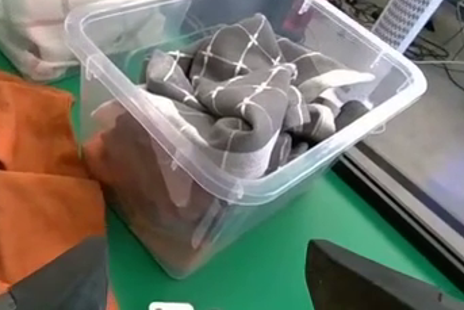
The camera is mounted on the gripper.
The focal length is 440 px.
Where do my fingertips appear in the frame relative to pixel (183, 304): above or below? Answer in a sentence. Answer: In the frame, the fingertips are above pixel (183, 304).
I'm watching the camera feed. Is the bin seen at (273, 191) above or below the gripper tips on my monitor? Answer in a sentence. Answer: In the image, the bin seen at (273, 191) is above the gripper tips.
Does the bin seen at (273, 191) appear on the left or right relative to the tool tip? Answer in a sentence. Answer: Relative to the end effector, the bin seen at (273, 191) falls on the right.
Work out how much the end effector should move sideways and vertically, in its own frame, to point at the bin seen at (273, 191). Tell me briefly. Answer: Move 46 millimeters right and 33 millimeters down.
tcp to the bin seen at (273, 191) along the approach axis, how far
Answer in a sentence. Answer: To be level with the bin seen at (273, 191), the gripper must still advance 122 millimeters.
